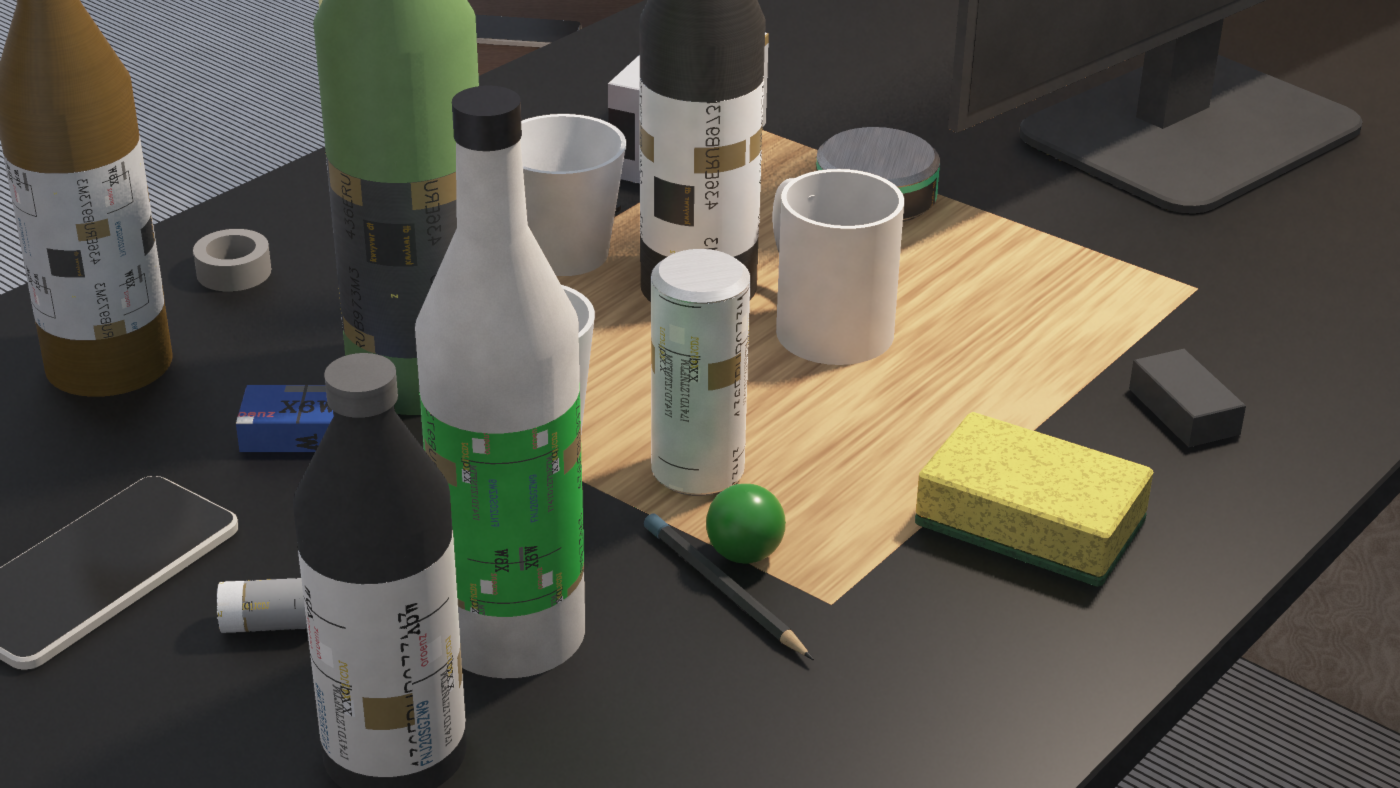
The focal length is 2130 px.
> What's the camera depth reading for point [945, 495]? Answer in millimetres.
1152 millimetres
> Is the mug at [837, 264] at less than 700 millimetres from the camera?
no
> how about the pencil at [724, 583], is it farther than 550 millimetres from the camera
yes
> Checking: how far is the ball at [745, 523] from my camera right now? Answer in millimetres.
1117 millimetres
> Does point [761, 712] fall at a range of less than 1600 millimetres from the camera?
yes
